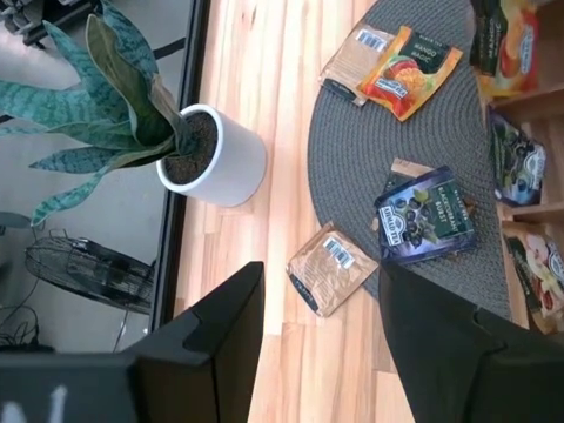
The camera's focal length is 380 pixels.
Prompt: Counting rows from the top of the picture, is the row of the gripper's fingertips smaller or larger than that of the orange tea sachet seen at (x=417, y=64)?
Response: larger

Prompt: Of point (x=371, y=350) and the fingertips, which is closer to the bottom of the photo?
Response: point (x=371, y=350)

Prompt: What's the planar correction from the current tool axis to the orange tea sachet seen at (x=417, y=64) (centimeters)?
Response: right 10.5 centimeters, then up 6.7 centimeters

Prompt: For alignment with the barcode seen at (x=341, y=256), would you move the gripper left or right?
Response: right

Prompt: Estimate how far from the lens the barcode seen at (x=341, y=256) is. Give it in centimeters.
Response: 33.8 centimeters

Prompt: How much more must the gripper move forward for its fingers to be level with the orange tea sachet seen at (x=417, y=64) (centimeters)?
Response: 27.0 centimeters

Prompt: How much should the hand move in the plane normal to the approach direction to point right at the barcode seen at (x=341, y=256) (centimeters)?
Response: right 3.6 centimeters, then down 9.5 centimeters

